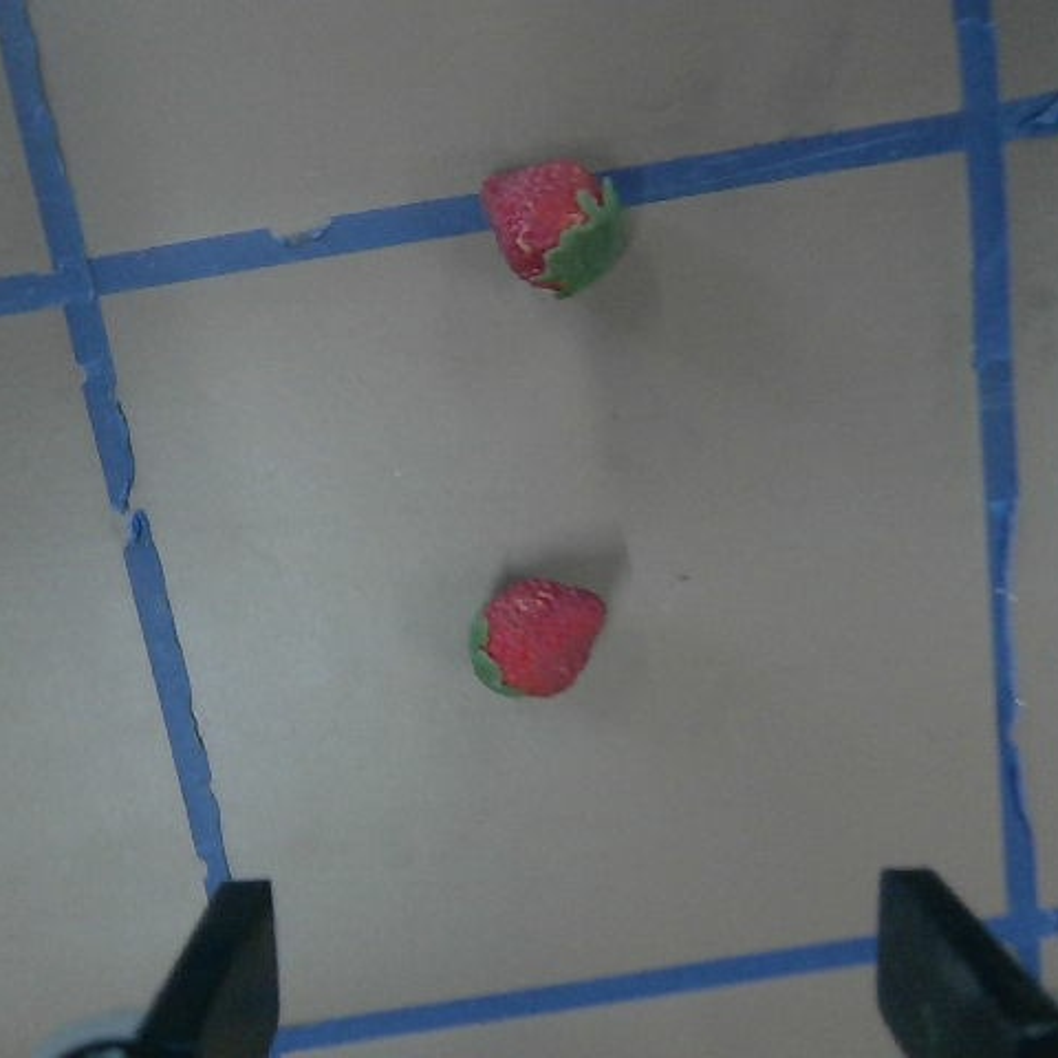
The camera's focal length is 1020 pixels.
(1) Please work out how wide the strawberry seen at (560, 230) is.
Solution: 1.2 inches
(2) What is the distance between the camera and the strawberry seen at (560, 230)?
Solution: 9.7 inches
